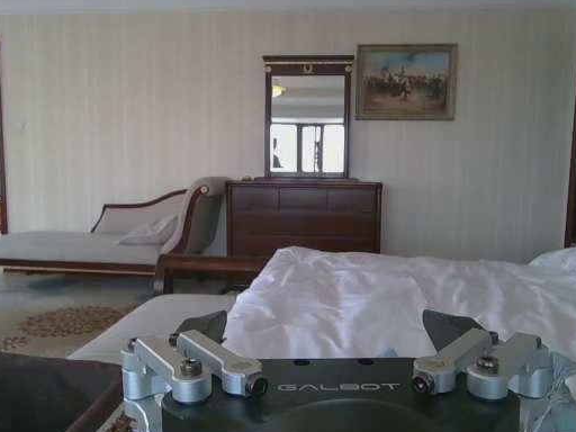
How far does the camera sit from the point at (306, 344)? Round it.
Depth: 81 centimeters.
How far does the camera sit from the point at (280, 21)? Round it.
Depth: 362 centimeters.
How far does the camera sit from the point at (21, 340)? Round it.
Depth: 245 centimeters.
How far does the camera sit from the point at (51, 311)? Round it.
Depth: 293 centimeters.
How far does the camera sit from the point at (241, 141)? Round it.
Depth: 374 centimeters.
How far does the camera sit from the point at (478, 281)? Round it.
Depth: 136 centimeters.
